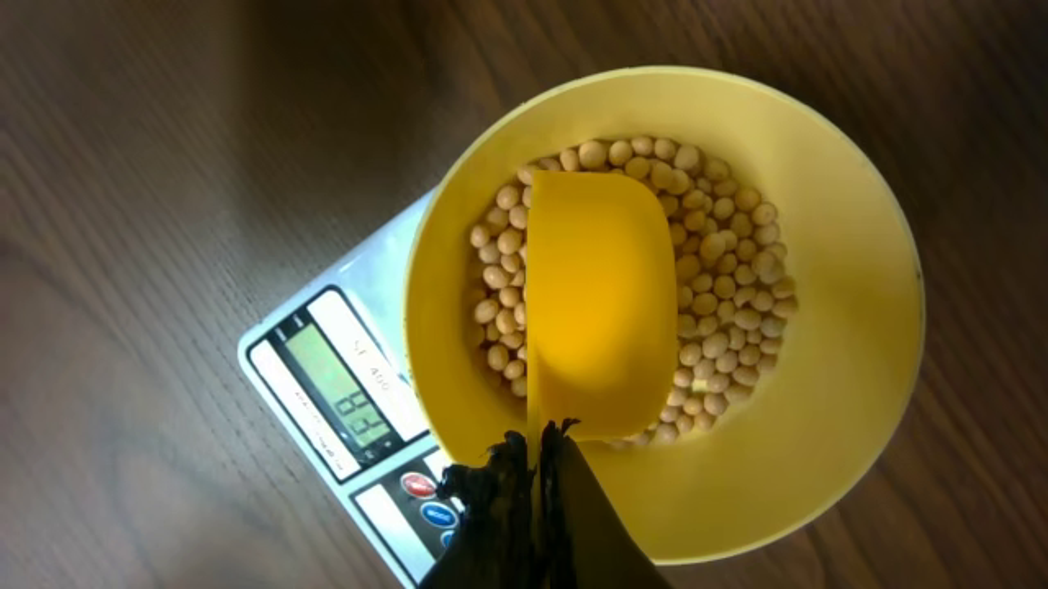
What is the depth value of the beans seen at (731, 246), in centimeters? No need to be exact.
Approximately 15 centimeters.

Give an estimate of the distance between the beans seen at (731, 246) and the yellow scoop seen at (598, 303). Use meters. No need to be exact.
My estimate is 0.06 meters.

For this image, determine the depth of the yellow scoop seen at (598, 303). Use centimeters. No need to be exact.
12 centimeters.

